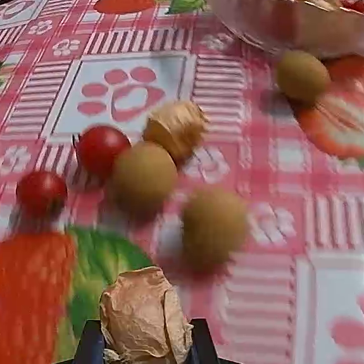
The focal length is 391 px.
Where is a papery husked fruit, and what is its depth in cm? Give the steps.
Location: (143, 328)
Edge pixels: (102, 331), (189, 324)
Size in pixels = √((189 − 102)² + (331 − 324)²) = 87 px
Real size ≈ 2.6 cm
Depth = focal length × real size ÷ size in pixels = 391 × 2.6 ÷ 87 = 11.7 cm
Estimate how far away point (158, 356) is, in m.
0.108
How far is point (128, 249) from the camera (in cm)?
15.7
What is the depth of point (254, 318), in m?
0.134
